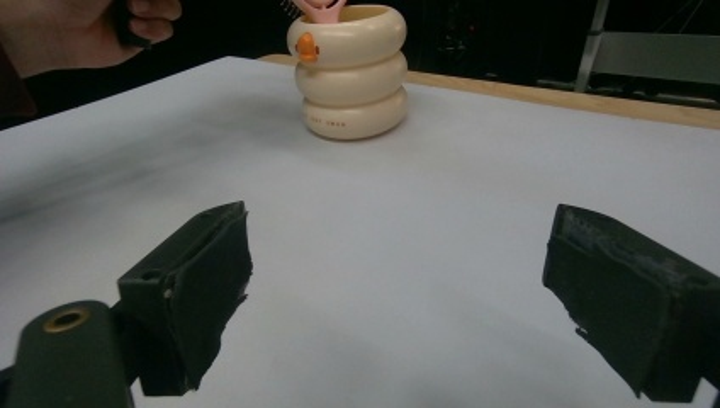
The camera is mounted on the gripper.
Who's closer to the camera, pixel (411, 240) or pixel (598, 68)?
Pixel (411, 240)

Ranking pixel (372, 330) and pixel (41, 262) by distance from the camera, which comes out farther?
Pixel (41, 262)

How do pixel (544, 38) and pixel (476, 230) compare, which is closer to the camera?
Pixel (476, 230)

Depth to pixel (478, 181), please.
Roughly 10.6 inches

